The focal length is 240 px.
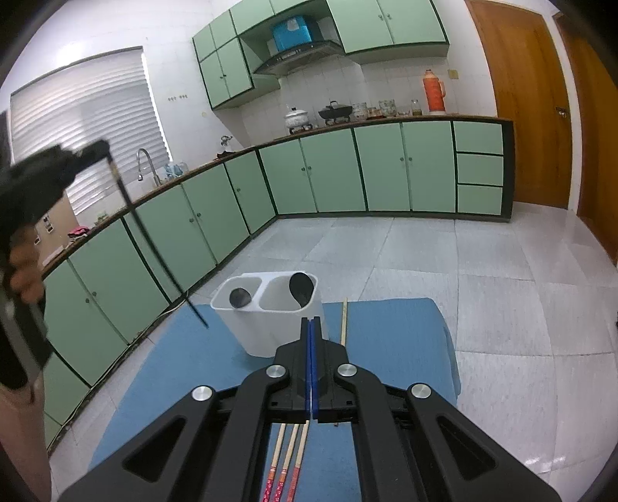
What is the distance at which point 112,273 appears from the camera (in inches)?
41.14

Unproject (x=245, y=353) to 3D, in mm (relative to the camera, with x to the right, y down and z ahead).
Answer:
(-110, 157, 380)

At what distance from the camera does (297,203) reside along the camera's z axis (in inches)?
85.71

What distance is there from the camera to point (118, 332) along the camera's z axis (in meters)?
1.072

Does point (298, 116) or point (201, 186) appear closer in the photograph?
point (201, 186)

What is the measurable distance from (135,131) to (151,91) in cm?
45.1

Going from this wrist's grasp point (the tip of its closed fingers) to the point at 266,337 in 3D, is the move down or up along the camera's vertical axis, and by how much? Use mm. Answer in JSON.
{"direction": "down", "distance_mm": 73}

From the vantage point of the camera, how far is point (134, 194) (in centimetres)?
150.6

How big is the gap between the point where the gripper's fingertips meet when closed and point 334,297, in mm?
1099

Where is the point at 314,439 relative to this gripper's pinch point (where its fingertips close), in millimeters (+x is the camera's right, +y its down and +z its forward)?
(5, 181, 104)

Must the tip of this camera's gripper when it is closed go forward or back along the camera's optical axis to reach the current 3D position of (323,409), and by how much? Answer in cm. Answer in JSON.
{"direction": "back", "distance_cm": 7.1}

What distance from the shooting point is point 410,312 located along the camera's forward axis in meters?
0.373

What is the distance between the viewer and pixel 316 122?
6.939 ft

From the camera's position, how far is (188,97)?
1.742 meters

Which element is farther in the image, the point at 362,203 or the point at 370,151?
the point at 362,203

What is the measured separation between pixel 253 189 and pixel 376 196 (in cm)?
107.8

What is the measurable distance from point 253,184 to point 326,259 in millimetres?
1057

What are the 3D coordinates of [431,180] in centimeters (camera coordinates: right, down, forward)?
(88.1, -59.6, 147.7)

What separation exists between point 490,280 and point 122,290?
208.8 cm

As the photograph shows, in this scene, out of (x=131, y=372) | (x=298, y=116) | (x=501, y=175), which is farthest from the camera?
(x=298, y=116)

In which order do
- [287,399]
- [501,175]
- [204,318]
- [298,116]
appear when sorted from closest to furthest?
[287,399] < [204,318] < [501,175] < [298,116]

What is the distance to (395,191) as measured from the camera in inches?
65.72

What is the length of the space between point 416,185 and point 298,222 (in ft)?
3.616

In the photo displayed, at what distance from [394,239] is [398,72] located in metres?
1.521

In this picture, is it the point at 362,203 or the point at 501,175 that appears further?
the point at 362,203

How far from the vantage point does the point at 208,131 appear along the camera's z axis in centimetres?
205.6

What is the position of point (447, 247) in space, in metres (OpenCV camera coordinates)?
(0.862, -0.099, 1.300)
